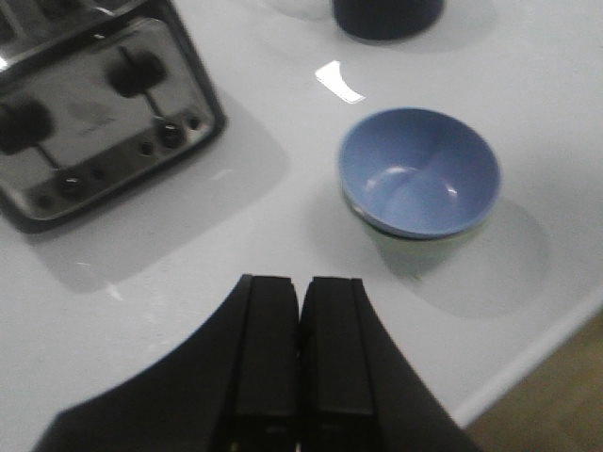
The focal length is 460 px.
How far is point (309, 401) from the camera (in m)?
0.08
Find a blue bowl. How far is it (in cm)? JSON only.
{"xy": [419, 174], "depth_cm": 44.4}
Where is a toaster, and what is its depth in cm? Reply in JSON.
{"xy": [107, 96], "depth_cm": 44.9}
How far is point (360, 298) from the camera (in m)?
0.11
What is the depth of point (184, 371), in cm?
7.5
